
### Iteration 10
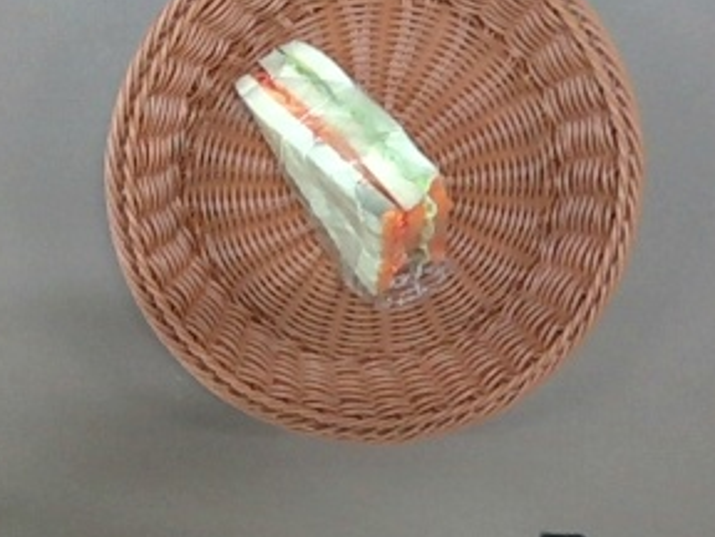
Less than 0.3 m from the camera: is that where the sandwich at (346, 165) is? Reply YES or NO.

NO

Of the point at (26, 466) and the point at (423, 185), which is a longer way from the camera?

point at (26, 466)


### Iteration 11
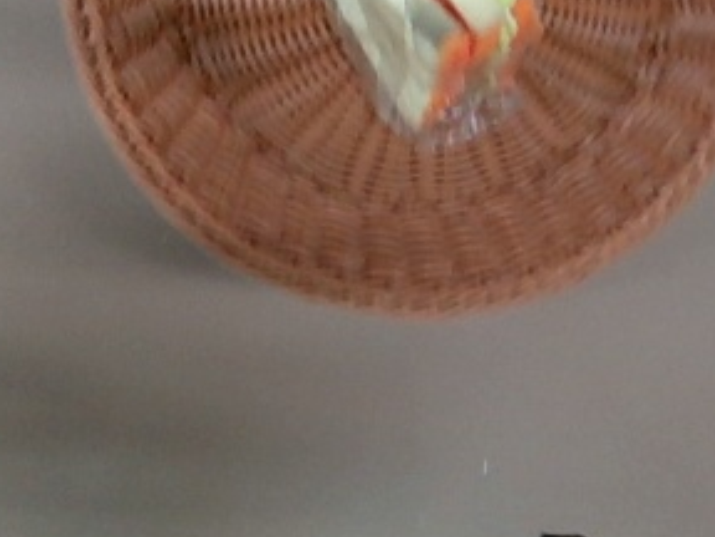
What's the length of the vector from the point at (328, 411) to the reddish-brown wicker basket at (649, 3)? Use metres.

0.260

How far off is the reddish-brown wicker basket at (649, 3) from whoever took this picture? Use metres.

0.420


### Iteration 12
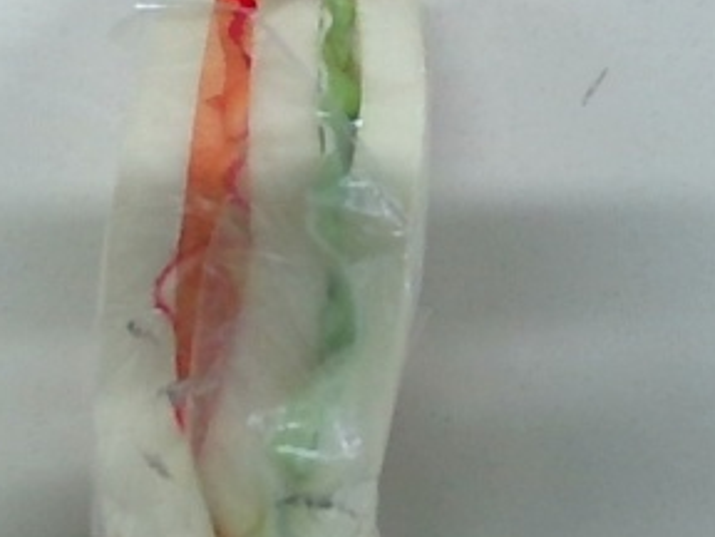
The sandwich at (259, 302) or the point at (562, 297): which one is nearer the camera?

sandwich at (259, 302)

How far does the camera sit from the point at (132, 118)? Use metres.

0.140

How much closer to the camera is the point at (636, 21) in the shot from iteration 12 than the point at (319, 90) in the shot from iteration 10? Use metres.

0.279

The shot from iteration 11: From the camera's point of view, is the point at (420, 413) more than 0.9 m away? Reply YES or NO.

NO


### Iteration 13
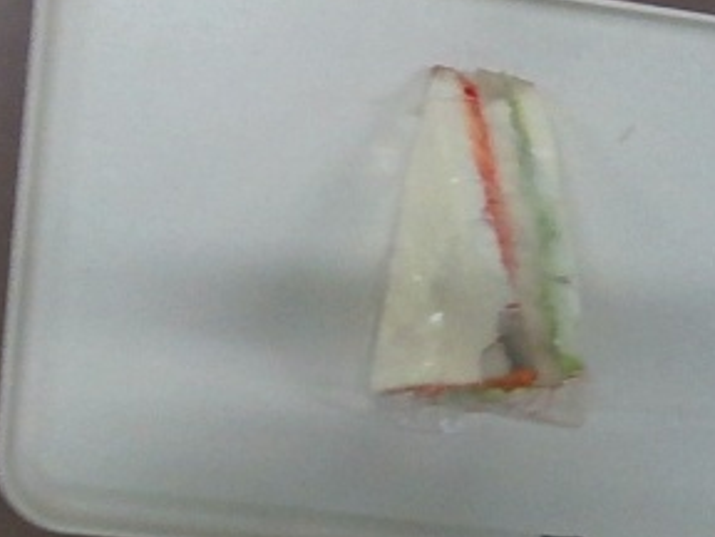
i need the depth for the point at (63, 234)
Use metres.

0.416

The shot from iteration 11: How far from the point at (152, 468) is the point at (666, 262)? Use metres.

0.295

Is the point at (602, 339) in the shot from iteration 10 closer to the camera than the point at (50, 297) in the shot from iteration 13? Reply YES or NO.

NO

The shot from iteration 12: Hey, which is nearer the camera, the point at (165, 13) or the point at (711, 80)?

point at (165, 13)

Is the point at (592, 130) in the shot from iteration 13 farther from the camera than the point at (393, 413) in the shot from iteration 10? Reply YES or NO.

NO

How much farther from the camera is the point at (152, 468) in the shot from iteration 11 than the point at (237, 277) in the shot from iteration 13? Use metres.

0.108

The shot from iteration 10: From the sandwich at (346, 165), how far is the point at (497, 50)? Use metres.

0.147

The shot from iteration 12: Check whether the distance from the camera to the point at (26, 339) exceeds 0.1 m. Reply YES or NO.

YES

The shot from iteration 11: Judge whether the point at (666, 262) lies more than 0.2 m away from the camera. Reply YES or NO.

YES

